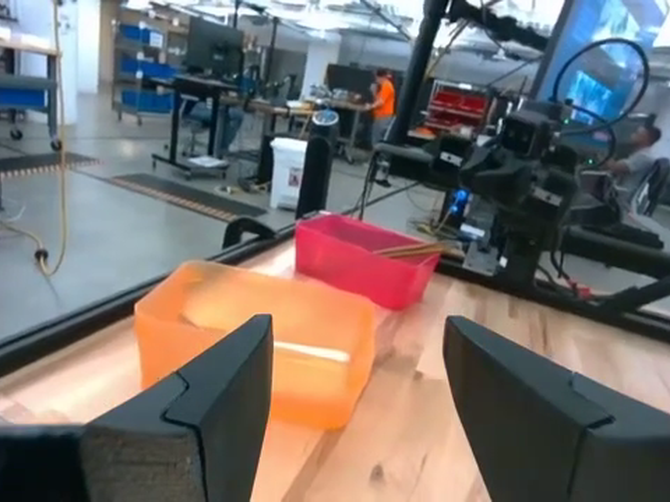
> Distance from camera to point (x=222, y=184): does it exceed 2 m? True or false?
True
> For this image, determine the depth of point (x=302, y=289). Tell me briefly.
Measured from the camera, point (x=302, y=289) is 0.440 m away.
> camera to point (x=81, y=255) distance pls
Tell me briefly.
In camera coordinates, point (x=81, y=255) has a depth of 2.487 m.
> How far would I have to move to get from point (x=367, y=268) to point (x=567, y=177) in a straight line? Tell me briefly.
Going straight from point (x=367, y=268) to point (x=567, y=177) covers 0.260 m.
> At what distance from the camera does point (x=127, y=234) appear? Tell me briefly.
The distance between the lens and point (x=127, y=234) is 2.892 m.
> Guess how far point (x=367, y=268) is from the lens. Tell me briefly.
Along the camera's viewing axis, point (x=367, y=268) is 0.589 m out.
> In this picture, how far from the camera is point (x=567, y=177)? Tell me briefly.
The photo places point (x=567, y=177) at a depth of 0.540 m.
